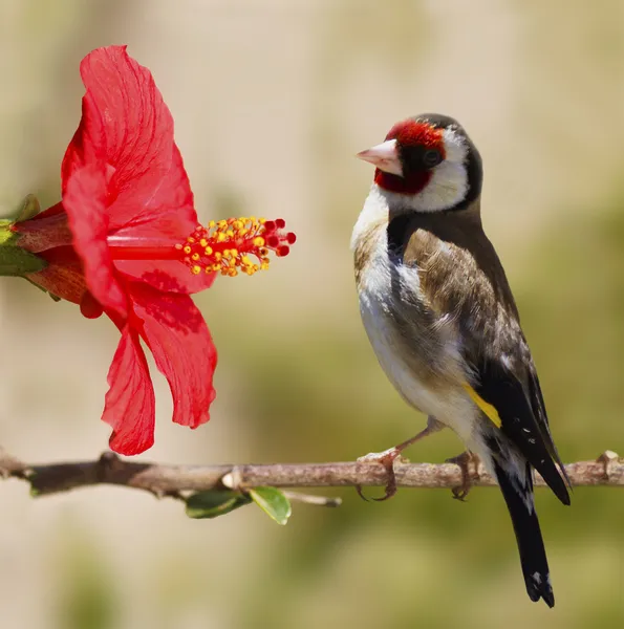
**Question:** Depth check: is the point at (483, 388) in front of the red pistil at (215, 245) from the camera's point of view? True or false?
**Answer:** false

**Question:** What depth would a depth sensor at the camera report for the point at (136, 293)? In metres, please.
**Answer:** approximately 0.393 meters

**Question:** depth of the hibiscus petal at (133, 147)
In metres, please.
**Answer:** approximately 0.382 meters

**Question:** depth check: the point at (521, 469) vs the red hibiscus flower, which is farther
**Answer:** the point at (521, 469)

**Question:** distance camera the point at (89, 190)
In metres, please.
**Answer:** approximately 0.348 meters

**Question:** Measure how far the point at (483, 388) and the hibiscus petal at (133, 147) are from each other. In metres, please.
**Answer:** approximately 0.176 meters

